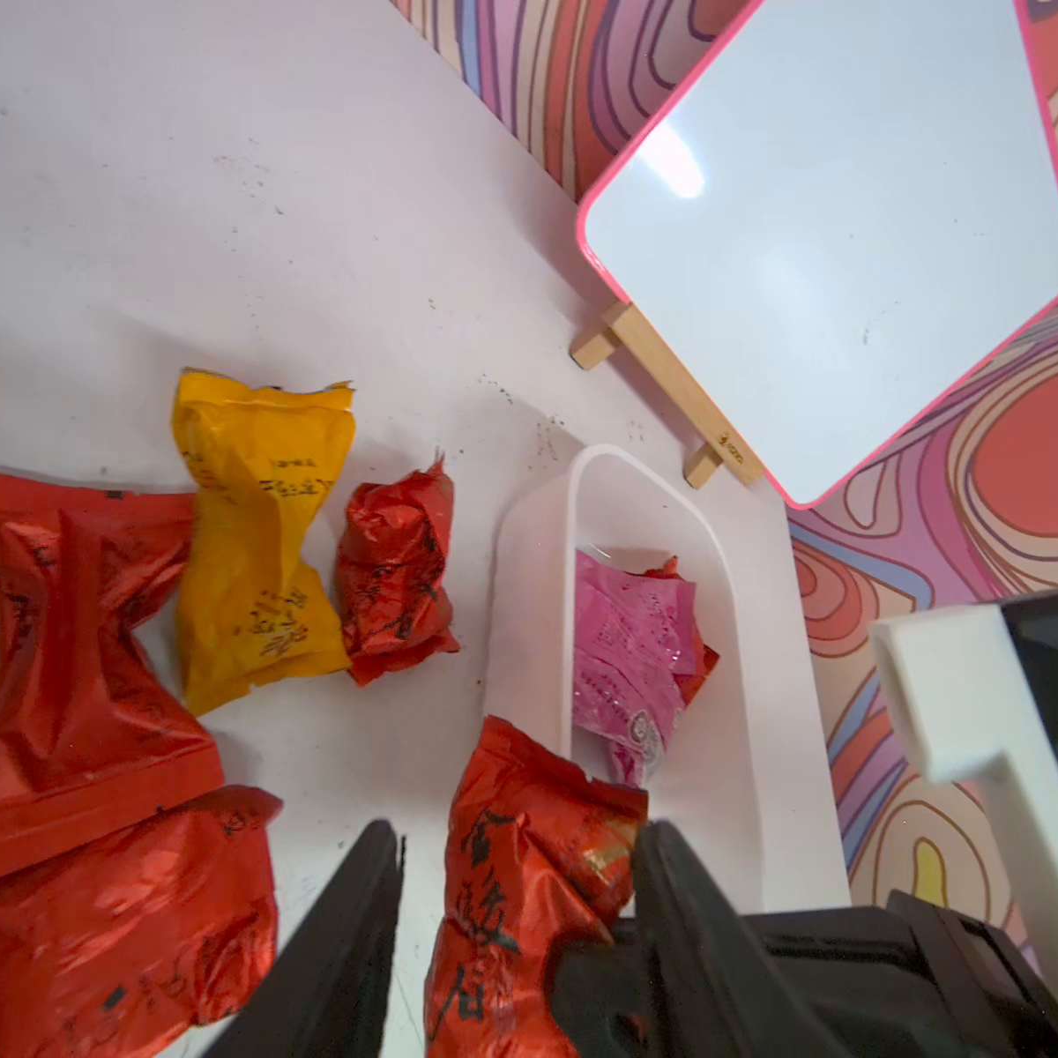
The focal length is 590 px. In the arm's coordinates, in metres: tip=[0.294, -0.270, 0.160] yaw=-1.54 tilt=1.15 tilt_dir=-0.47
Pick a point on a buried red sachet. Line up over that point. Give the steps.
Buried red sachet: pixel (696, 659)
Spot straight below the gripper: (227, 850)
Error right in the image ≈ 0.242 m
Error up in the image ≈ 0.089 m
Image right, in the arm's axes = (cos(yaw), sin(yaw)) = (cos(-1.54), sin(-1.54)) = (0.031, -1.000)
Image up, in the arm's axes = (-sin(yaw), cos(yaw)) = (1.000, 0.031)
Move = error right * image right + error up * image up = 0.242 * (0.031, -1.000) + 0.089 * (1.000, 0.031) = (0.097, -0.239) m
Target = tip + move = (0.294, -0.270) + (0.097, -0.239) = (0.391, -0.509) m
Length of the move = sqrt(0.097^2 + (-0.239)^2) = 0.258 m
Lined up already (within 0.02 m)? 0.258 >= 0.02, so no
